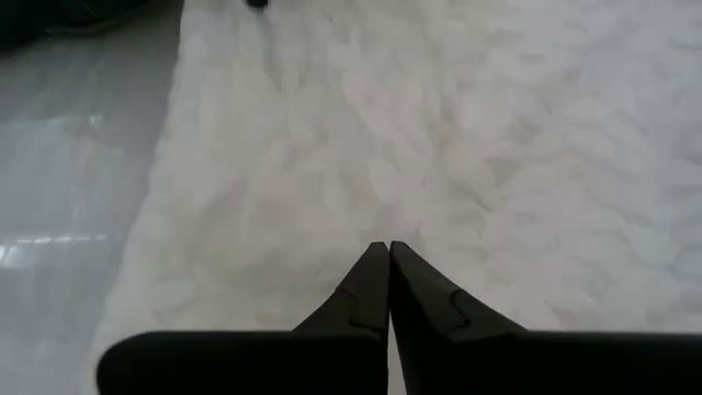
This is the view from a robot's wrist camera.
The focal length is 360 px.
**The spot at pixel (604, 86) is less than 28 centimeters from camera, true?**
yep

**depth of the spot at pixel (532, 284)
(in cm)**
13.0 centimeters

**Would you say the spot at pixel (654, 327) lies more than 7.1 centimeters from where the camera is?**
yep

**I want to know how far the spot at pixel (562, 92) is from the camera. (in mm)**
152 millimeters

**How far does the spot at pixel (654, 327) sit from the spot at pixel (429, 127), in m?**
0.109 meters

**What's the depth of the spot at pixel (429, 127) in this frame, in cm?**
15.1 centimeters

